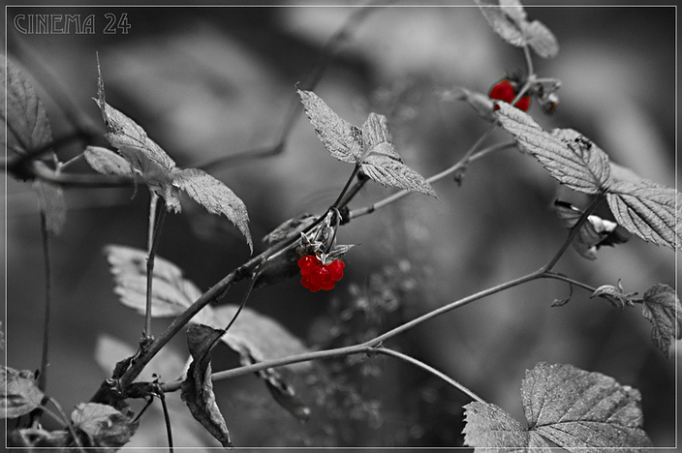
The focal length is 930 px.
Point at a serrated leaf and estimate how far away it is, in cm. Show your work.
Location: (582, 409)
Edge pixels: (521, 387), (650, 440)
Span in pixels = sqrt((650 - 521)^2 + (440 - 387)^2) = 139 px
True span: about 4.6 cm
Depth = focal length * true span / span in pixels = 930 * 4.6 / 139 = 30.8 cm
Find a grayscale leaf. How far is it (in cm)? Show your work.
Location: (203, 383)
Edge pixels: (196, 325), (224, 446)
Span in pixels = sqrt((224 - 196)^2 + (446 - 325)^2) = 124 px
True span: about 3.8 cm
Depth = focal length * true span / span in pixels = 930 * 3.8 / 124 = 28.5 cm
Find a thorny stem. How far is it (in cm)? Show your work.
Location: (47, 305)
Edge pixels: (44, 390), (46, 214)
Span in pixels = sqrt((46 - 44)^2 + (390 - 214)^2) = 176 px
True span: about 6.2 cm
Depth = focal length * true span / span in pixels = 930 * 6.2 / 176 = 32.8 cm
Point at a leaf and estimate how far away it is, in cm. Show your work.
Location: (138, 148)
Edge pixels: (97, 63), (178, 210)
Span in pixels = sqrt((178 - 97)^2 + (210 - 63)^2) = 168 px
True span: about 4.9 cm
Depth = focal length * true span / span in pixels = 930 * 4.9 / 168 = 27.1 cm
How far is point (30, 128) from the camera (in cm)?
30.8
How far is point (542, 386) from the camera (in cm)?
30.6
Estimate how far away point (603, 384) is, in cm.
31.8
